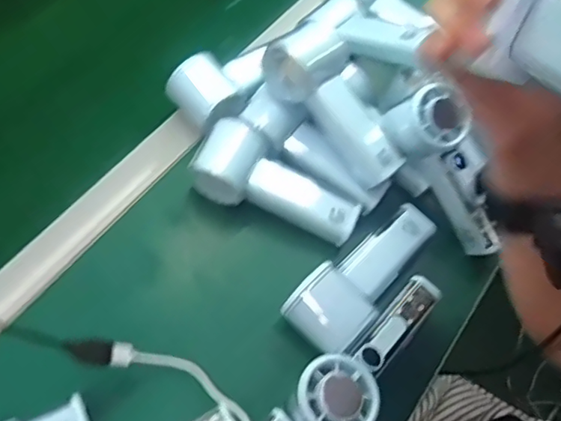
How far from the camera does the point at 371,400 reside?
39.2 cm

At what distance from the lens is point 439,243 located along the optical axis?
52.1 centimetres

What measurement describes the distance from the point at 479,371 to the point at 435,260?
0.21 m

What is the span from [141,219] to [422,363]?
0.27m

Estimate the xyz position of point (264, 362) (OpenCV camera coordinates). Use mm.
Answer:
(-14, 127, 471)

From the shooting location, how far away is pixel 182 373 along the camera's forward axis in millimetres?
430

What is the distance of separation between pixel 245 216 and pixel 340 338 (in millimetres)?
142

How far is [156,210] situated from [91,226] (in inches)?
2.22

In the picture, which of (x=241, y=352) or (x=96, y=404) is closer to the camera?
(x=96, y=404)

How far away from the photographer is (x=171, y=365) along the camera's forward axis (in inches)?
16.94

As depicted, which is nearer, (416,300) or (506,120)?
(506,120)

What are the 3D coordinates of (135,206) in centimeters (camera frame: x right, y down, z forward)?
(-13.0, -0.4, 48.7)

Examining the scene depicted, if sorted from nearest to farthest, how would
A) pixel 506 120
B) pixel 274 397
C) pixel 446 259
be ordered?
pixel 506 120 < pixel 274 397 < pixel 446 259

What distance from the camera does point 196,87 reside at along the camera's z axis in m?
0.53

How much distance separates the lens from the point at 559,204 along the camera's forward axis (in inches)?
12.39

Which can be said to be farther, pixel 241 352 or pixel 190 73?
pixel 190 73

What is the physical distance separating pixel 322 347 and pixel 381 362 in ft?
0.16

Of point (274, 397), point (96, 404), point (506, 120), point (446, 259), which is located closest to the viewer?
point (506, 120)

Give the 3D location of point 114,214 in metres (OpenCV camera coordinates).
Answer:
(-0.147, 0.003, 0.482)

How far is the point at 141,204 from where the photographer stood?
489 mm

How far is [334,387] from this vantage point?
39.3cm

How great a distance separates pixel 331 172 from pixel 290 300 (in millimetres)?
132

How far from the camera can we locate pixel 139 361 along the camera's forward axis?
42.4cm
